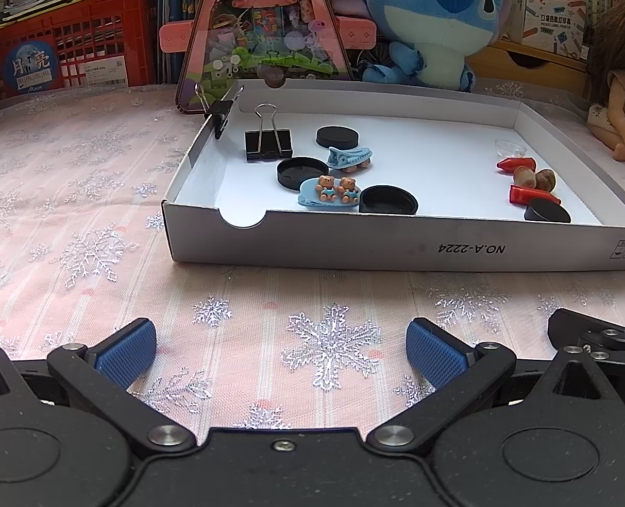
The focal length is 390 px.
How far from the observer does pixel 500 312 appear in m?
0.170

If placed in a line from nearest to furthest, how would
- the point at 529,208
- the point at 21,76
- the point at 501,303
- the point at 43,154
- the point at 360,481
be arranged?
the point at 360,481
the point at 501,303
the point at 529,208
the point at 43,154
the point at 21,76

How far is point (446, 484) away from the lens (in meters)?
0.049

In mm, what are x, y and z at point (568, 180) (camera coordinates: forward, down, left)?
(278, -59, -226)

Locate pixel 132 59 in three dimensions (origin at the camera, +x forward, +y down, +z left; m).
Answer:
(0.391, -0.237, 0.218)

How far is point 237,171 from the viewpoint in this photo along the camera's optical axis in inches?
9.92

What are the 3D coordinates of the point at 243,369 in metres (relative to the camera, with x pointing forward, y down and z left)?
(0.143, 0.045, 0.026)

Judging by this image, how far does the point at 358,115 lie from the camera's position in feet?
1.153

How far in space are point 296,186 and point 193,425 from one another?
158 millimetres

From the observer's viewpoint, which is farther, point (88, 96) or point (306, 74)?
point (88, 96)

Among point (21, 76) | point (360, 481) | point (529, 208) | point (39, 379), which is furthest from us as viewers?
point (21, 76)

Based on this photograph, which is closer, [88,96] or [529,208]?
[529,208]

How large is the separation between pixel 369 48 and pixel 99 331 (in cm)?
36.5

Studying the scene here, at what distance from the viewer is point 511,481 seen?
0.047 metres

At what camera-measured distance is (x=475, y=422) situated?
0.204 ft

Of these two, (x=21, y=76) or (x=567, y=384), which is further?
(x=21, y=76)

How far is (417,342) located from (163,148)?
0.245 meters

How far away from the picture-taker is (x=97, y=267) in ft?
0.581

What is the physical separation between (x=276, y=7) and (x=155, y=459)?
378mm

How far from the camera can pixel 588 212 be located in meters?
0.247

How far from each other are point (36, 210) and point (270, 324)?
0.186 m

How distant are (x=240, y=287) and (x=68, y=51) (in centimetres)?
43.9

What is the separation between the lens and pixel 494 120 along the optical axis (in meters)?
0.356
